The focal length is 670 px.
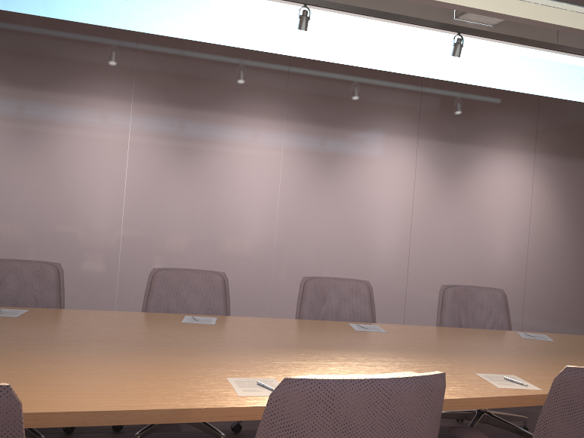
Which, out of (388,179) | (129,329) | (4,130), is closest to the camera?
(129,329)

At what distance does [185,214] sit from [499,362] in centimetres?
437

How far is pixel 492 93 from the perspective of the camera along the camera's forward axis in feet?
25.4

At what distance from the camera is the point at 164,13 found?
6.97 meters

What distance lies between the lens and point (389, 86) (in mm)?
7353

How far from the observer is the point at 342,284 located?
14.2 feet

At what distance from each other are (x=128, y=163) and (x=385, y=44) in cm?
325

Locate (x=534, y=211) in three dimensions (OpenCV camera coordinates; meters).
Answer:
(2.89, -0.09, 7.92)

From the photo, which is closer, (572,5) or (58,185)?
(572,5)

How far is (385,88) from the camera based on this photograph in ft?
24.1

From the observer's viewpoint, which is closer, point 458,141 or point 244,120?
point 244,120

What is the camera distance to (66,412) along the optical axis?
1762 mm

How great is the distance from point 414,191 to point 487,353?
14.7ft

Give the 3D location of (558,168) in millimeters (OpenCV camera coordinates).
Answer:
(3220, -610, 8003)

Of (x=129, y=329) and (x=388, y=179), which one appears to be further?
(x=388, y=179)

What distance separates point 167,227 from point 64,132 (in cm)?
132

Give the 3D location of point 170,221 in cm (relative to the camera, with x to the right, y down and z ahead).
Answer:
(-121, 2, 670)

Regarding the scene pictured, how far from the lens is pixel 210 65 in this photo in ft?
22.3

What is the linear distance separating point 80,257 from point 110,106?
4.86 ft

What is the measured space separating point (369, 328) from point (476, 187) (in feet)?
14.8

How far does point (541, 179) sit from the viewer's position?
794cm

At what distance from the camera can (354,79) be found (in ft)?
23.7

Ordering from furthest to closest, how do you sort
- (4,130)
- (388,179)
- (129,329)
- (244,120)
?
(388,179)
(244,120)
(4,130)
(129,329)
